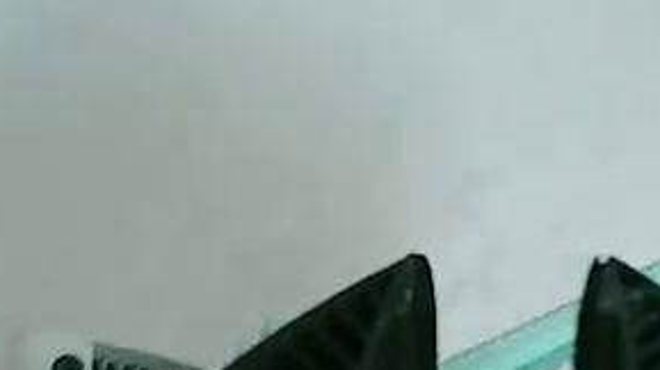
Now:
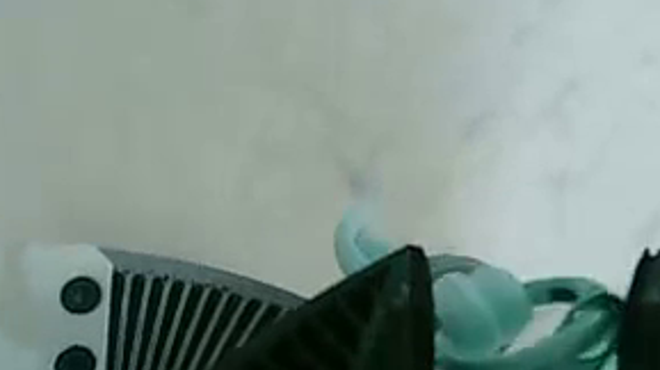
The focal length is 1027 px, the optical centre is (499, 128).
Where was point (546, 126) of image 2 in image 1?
[476, 297]
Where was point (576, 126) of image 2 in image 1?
[502, 297]
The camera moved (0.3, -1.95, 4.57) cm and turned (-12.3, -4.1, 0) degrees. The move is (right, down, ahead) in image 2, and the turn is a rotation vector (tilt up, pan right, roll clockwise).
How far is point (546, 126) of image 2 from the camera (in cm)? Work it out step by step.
Same point in image 1: (476, 297)
Lens distortion: small
Without the rotation = (476, 297) rotated by (12.3, 4.1, 0) degrees = (550, 75)
Parallax in y = 75 − 126 = -51 px
Pixels from centre = 75 − 128 = -53 px
Depth = (focal length × move down − pixels from centre × move ahead) ÷ parallax = (1027 × (-1.95) − (-53) × 4.57) ÷ (-51) = (-2002.65 − (-242.21)) ÷ (-51) = -1760.44 ÷ (-51) = 34.5 cm
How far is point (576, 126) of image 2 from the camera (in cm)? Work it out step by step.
Same point in image 1: (502, 297)
Lens distortion: small
Without the rotation = (502, 297) rotated by (12.3, 4.1, 0) degrees = (575, 75)
Parallax in y = 75 − 126 = -51 px
Pixels from centre = 75 − 128 = -53 px
Depth = (focal length × move down − pixels from centre × move ahead) ÷ parallax = (1027 × (-1.95) − (-53) × 4.57) ÷ (-51) = (-2002.65 − (-242.21)) ÷ (-51) = -1760.44 ÷ (-51) = 34.5 cm
